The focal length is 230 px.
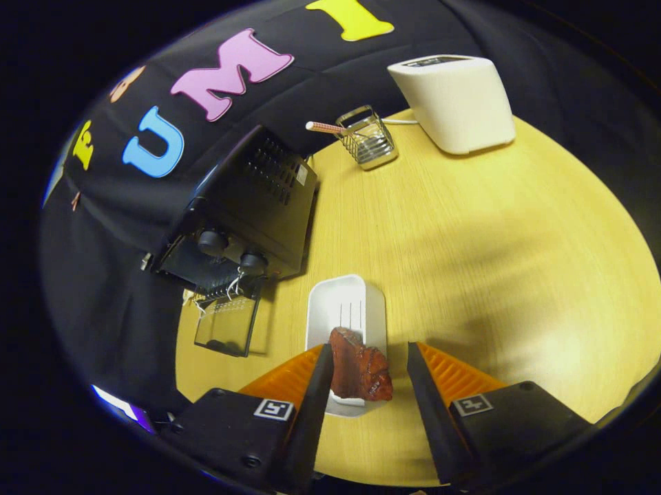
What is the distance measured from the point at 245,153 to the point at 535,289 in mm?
406

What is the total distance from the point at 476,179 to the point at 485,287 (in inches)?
6.61

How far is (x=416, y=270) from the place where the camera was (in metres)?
0.230

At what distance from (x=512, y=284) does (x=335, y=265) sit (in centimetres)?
22.2

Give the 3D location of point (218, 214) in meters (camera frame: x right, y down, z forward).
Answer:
(-0.133, -0.045, 0.241)

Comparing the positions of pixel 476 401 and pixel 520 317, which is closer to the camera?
pixel 476 401

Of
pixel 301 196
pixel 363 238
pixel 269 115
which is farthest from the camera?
pixel 269 115

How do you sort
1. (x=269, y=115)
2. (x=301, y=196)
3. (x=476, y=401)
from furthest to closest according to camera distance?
(x=269, y=115) > (x=301, y=196) > (x=476, y=401)

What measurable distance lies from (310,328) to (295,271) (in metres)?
0.126

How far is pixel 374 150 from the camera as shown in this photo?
0.361m

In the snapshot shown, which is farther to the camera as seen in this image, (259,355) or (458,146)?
(259,355)

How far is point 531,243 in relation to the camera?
15.6 cm

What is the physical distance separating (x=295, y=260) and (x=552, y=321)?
32.1cm

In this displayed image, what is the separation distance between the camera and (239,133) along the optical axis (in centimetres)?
62.4

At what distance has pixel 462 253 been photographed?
0.204 metres

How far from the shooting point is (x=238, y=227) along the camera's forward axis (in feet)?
0.851

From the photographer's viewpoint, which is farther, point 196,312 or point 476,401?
point 196,312

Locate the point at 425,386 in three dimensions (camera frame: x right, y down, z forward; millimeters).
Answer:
(42, 76, 80)

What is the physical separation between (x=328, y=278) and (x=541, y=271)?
259 millimetres

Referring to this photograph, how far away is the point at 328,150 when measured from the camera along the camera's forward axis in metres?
0.557

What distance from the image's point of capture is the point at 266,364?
297 millimetres

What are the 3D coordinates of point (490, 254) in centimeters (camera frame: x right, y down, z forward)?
(15.7, 0.6, 18.3)

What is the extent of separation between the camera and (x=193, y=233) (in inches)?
10.12
